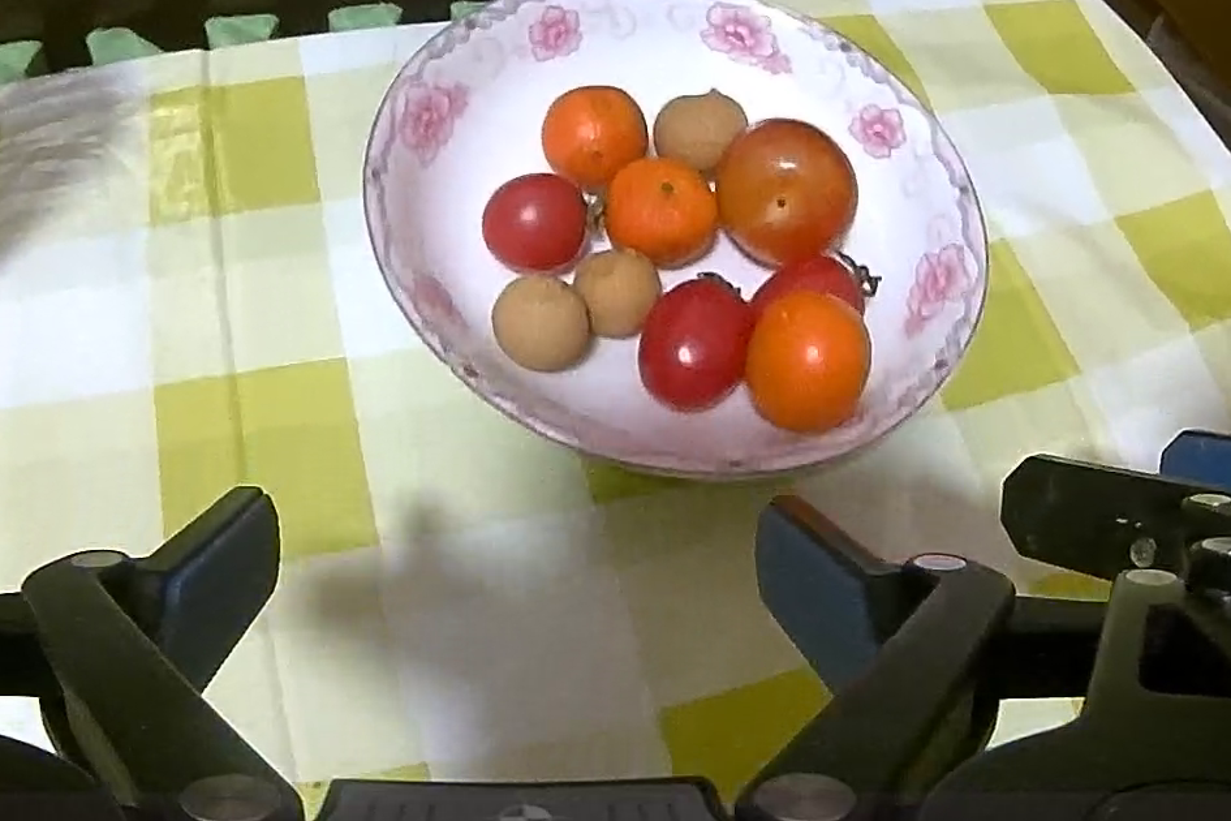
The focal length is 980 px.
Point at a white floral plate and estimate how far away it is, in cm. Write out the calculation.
Pixel: (457, 125)
Edge pixels: (381, 109), (967, 344)
Apparent size = √((967 - 381)² + (344 - 109)²) = 631 px
True size ≈ 17.6 cm
Depth = focal length × true size / apparent size = 980 × 17.6 / 631 = 27.3 cm
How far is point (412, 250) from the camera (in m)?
0.257
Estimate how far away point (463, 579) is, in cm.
23.2
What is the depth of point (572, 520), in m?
0.243
